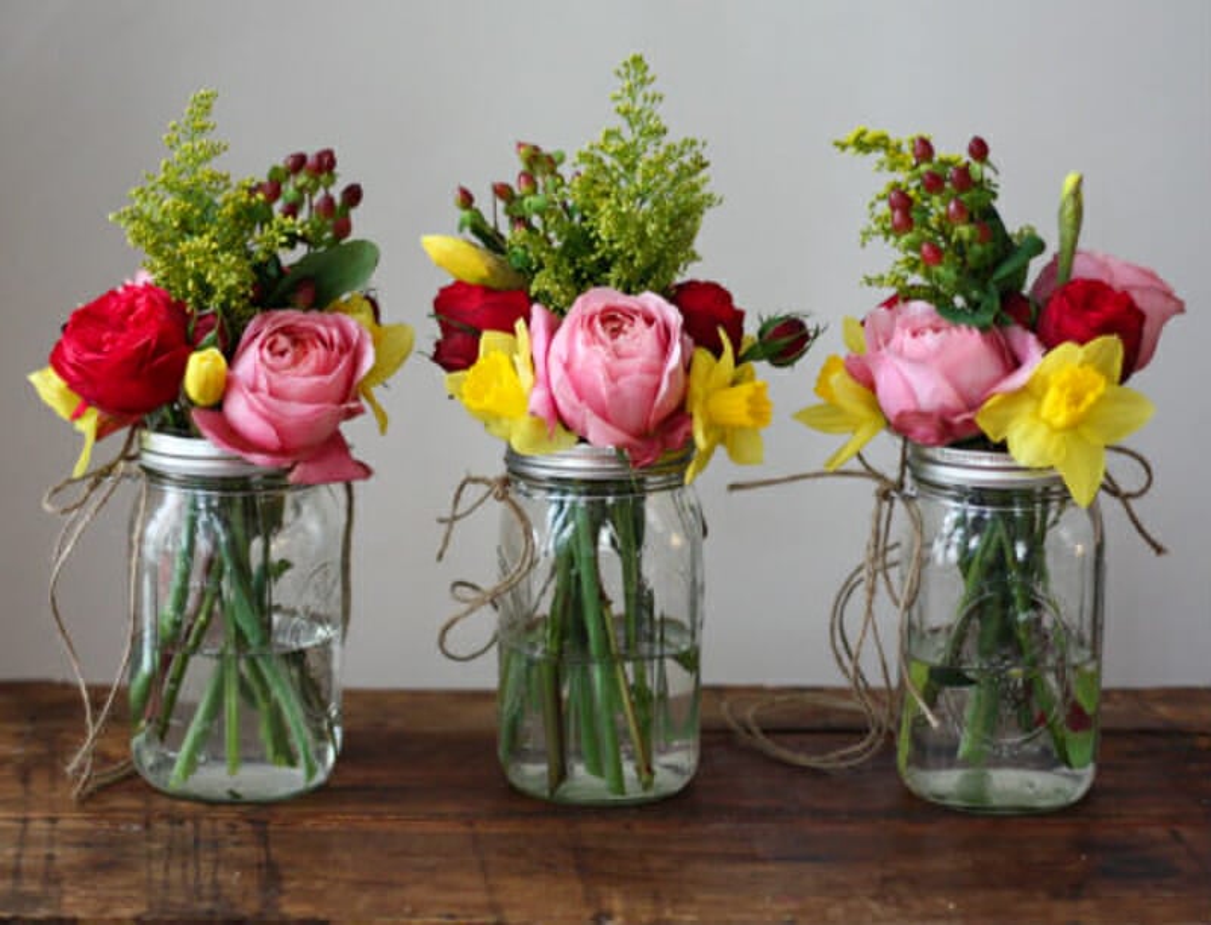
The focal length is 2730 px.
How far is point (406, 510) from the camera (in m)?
1.69
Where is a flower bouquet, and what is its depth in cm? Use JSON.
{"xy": [604, 444], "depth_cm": 123.5}
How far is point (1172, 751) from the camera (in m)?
1.39
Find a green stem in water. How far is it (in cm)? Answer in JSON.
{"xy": [598, 647], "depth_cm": 129.0}
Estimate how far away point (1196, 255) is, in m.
1.66
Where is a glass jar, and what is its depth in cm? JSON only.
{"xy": [235, 624], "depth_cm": 129.0}
